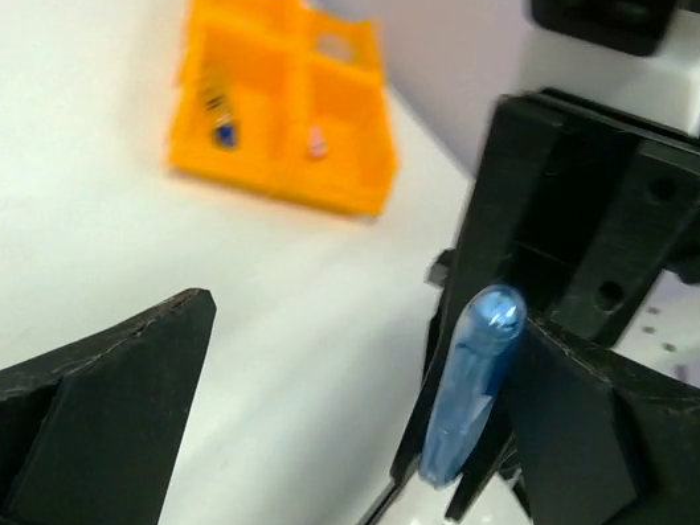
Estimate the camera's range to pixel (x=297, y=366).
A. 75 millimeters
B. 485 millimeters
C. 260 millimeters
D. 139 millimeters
B
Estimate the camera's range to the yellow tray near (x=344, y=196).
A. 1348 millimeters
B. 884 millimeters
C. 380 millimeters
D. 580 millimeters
D
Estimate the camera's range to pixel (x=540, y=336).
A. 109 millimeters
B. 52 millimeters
A
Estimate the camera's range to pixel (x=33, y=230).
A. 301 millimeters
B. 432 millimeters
B
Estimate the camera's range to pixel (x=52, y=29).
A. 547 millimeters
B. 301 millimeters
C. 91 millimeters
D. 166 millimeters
A
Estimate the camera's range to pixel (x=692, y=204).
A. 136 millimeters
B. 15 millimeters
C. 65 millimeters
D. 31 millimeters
A
